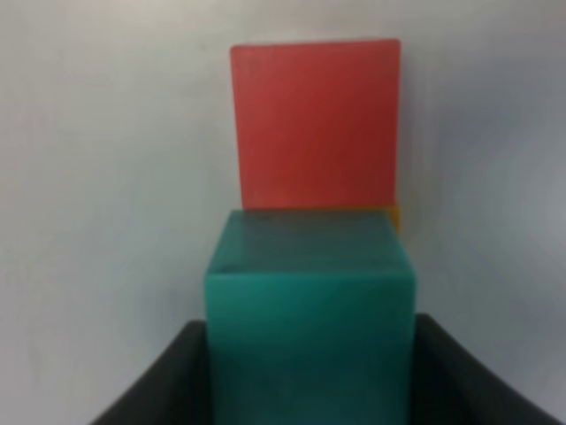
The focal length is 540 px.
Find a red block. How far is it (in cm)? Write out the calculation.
Location: (317, 104)
Edges: (315, 43), (320, 207)
Apparent size = √((320 - 315)² + (207 - 43)²) = 164 px
True size ≈ 4.2 cm
Distance = focal length · true size / apparent size = 540 · 4.2 / 164 = 13.8 cm
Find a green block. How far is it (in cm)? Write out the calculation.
Location: (309, 289)
Edges: (207, 317), (413, 317)
Apparent size = 413 - 207 = 206 px
True size ≈ 3.9 cm
Distance = focal length · true size / apparent size = 540 · 3.9 / 206 = 10.2 cm
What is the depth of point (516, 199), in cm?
18.0
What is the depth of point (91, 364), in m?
0.19
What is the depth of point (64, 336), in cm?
18.7
